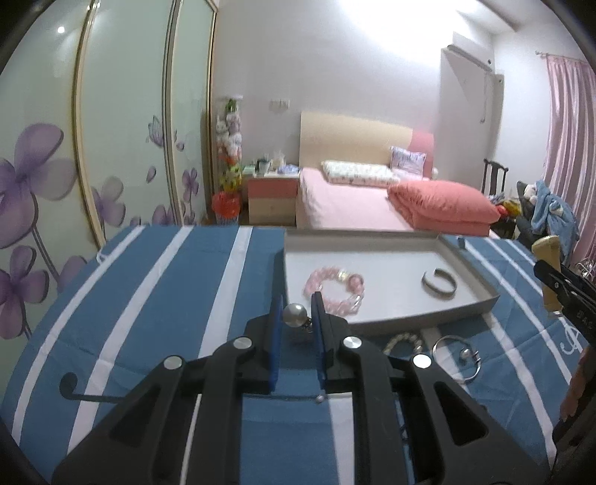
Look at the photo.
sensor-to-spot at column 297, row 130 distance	2.03 m
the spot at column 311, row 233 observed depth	0.40 m
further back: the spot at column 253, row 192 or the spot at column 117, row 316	The spot at column 253, row 192
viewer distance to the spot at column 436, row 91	1.80 m
